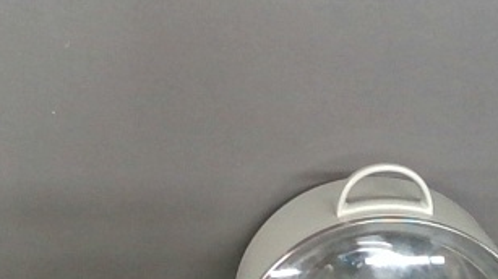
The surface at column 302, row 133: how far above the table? 0.0 in
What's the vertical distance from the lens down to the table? 22.8 in
